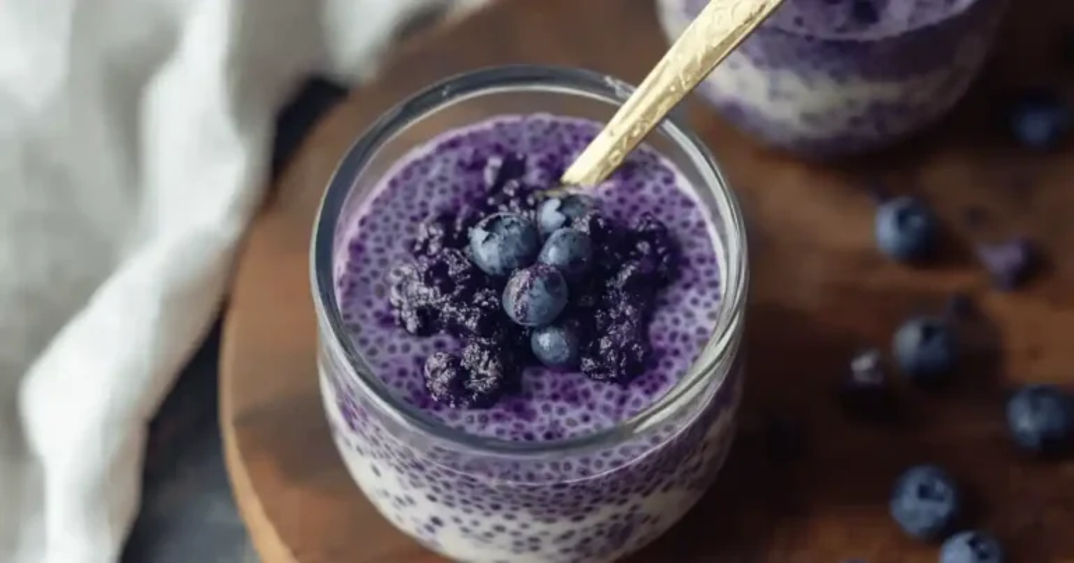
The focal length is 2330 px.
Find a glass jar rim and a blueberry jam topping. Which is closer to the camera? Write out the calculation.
Glass jar rim: at (474, 90), depth ≈ 44.6 cm
Blueberry jam topping: at (530, 287), depth ≈ 39.6 cm
Comparison: 39.6 < 44.6
Closer: blueberry jam topping
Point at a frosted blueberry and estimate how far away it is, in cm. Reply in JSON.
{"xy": [504, 243], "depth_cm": 40.5}
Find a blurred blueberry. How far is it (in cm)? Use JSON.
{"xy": [925, 502], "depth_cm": 43.6}
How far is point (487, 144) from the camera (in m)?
0.44
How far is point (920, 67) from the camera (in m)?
0.46
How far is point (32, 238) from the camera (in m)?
0.50
